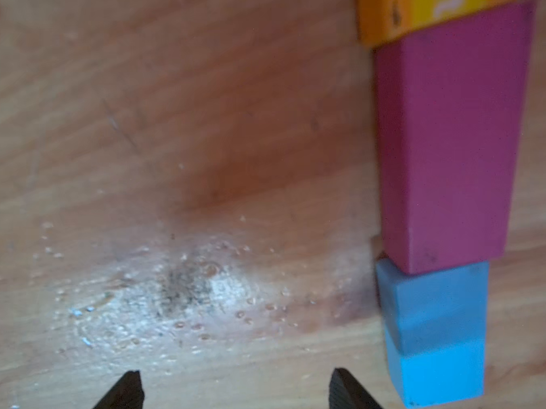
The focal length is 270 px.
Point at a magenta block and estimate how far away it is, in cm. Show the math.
Position in the image: (448, 72)
Endpoints: (454, 20), (463, 264)
Size in the image = sqrt((463 - 454)^2 + (264 - 20)^2) = 244 px
True size ≈ 6.2 cm
Distance = focal length * true size / size in the image = 270 * 6.2 / 244 = 6.9 cm
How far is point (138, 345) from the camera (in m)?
0.119
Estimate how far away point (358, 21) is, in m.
0.074
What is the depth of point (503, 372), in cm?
11.9
